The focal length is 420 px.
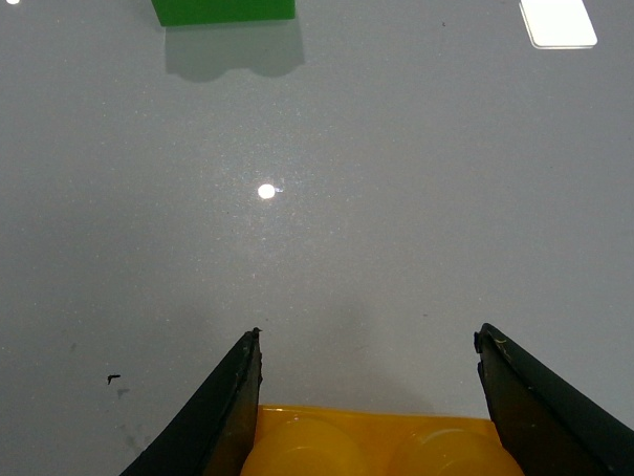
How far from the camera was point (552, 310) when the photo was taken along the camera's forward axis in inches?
5.91

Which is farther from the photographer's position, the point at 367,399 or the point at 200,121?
the point at 200,121

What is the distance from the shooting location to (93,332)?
0.468 feet

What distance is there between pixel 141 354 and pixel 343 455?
92 millimetres

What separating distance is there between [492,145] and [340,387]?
118 mm

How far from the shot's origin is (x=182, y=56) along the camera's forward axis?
7.51 inches

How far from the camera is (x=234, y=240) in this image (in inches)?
6.17

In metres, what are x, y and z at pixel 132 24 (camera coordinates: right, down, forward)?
(-0.087, -0.101, 0.197)

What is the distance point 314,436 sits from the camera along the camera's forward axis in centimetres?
7.6

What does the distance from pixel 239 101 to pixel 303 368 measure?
0.115 m

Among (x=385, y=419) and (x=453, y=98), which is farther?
(x=453, y=98)

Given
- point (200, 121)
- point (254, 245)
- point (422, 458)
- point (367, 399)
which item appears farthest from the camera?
point (200, 121)

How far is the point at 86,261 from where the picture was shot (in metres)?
0.152

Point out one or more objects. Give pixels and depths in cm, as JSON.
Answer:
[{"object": "block", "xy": [378, 450], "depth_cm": 8.0}, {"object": "green brick", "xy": [221, 2], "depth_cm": 18.7}]

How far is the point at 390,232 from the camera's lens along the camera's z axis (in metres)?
0.160

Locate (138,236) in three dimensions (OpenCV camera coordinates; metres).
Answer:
(-0.067, -0.001, 0.157)

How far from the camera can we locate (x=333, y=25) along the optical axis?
20.1 cm

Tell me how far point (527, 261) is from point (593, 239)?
30 millimetres
